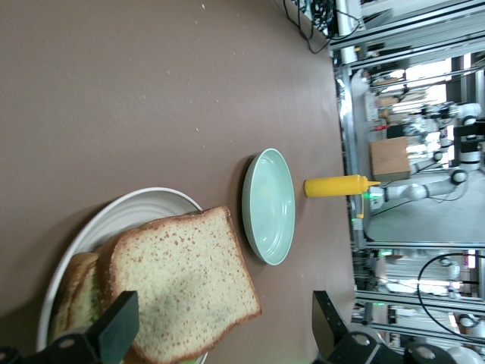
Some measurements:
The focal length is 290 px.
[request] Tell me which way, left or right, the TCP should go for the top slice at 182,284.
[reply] Left, I think.
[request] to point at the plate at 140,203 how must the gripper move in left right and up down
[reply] Approximately 3.3 inches to the left and 1.4 inches up.
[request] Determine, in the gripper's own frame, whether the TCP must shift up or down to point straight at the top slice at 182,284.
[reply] In gripper coordinates, pointing straight at the top slice at 182,284 requires the gripper to move down.
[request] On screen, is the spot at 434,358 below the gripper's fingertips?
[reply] Yes.
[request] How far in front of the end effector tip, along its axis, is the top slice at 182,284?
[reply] I'd say 2.5 inches.
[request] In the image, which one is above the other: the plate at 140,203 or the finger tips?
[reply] In the image, the plate at 140,203 is above the finger tips.
